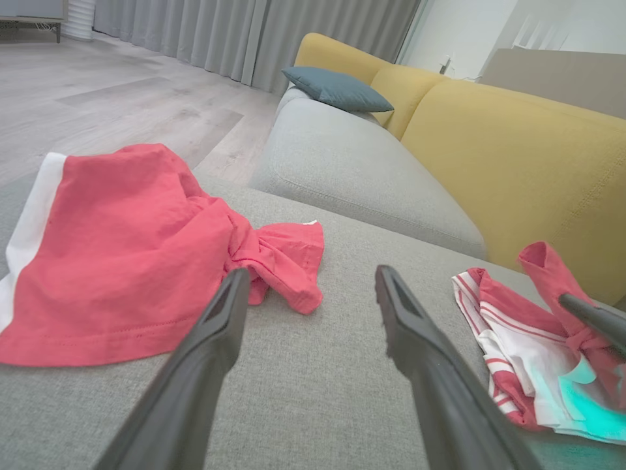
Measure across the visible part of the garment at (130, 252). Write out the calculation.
True size ≈ 25.0 cm
Opposite edges: (8, 265), (322, 234)
Size in pixels = √((322 − 8)² + (265 − 234)²) = 316 px
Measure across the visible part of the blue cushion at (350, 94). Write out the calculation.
True size ≈ 65.2 cm
Opposite edges: (282, 70), (392, 109)
Size in pixels = √((392 − 282)² + (109 − 70)²) = 117 px
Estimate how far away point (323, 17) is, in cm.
314.0
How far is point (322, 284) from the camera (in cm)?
30.3
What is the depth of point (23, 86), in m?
1.398
